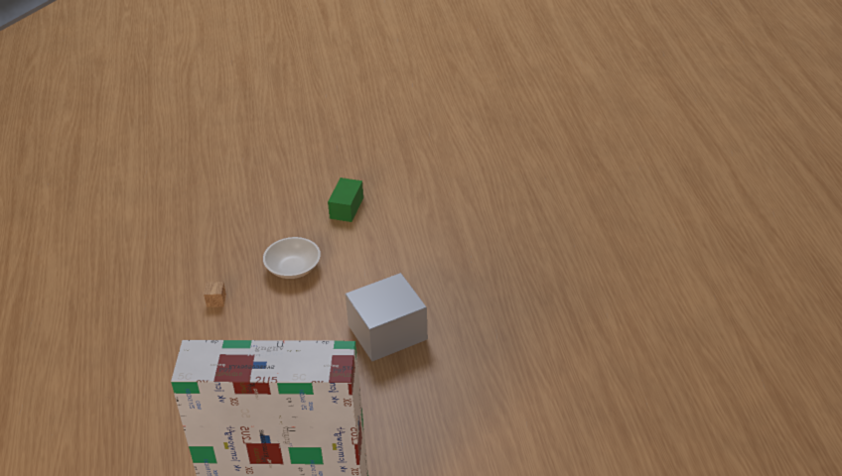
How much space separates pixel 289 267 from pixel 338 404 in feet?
1.912

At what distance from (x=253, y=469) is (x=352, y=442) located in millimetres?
119

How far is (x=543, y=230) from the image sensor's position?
1676mm

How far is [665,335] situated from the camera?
1.501 meters

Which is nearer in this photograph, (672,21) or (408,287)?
(408,287)

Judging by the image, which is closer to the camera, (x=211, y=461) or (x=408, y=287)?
(x=211, y=461)

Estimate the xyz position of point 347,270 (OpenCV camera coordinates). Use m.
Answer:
(-0.112, 0.049, 1.620)

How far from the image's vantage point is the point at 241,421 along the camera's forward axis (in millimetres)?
1087

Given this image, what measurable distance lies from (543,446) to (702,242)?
473 mm

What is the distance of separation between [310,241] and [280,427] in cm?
57.5

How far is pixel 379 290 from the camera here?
58.75 inches

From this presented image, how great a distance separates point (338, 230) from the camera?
168.9 cm

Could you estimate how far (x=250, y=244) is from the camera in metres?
1.670

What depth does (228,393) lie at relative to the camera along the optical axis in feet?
3.472

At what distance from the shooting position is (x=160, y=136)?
189.3 centimetres

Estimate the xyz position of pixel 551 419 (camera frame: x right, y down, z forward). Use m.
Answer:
(0.170, 0.237, 1.394)

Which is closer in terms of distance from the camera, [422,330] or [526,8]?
[422,330]

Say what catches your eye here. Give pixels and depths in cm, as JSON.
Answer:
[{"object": "block", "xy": [346, 199], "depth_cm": 169.0}, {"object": "bowl", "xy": [291, 257], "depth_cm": 163.9}]
